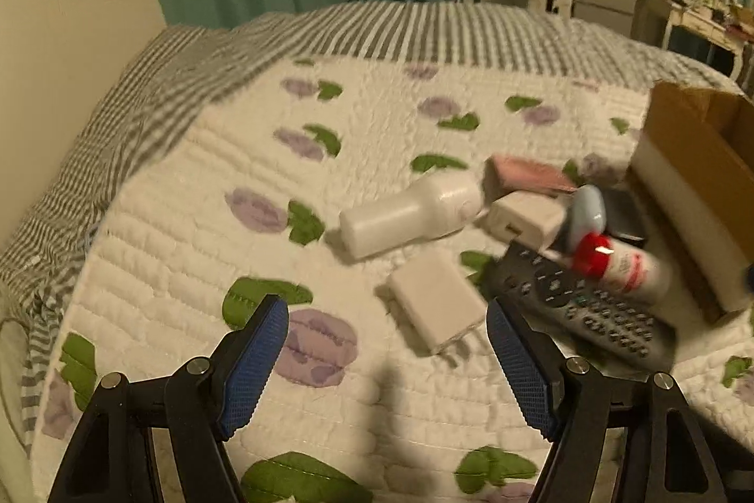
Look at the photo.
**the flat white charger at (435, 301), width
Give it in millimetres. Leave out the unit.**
41

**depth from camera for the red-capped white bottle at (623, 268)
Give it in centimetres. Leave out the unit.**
17.4

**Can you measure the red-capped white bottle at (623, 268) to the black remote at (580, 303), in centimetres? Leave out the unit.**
4.3

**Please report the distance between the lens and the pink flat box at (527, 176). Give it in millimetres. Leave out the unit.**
256

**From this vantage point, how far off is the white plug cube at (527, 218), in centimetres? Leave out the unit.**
21.8

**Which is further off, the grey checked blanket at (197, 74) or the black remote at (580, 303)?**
grey checked blanket

